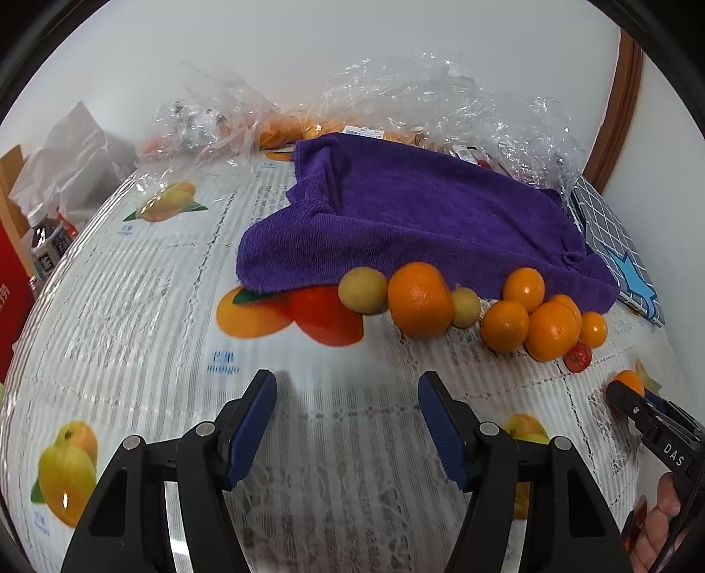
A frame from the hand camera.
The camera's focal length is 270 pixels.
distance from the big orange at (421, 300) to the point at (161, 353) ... 0.141 metres.
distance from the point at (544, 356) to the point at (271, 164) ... 0.323 metres.
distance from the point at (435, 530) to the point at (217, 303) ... 0.164 metres.
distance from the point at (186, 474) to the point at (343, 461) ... 0.071 metres.
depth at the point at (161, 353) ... 0.120 metres.
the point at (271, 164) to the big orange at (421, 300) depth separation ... 0.143 metres.
